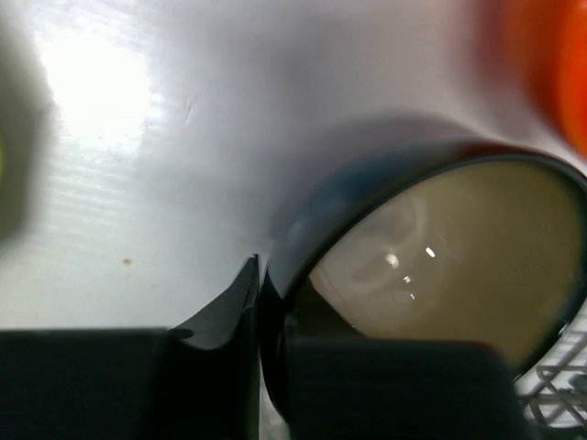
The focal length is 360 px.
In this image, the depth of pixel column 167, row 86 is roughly 5 inches.
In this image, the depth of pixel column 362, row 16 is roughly 5 inches.
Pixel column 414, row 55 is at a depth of 5 inches.
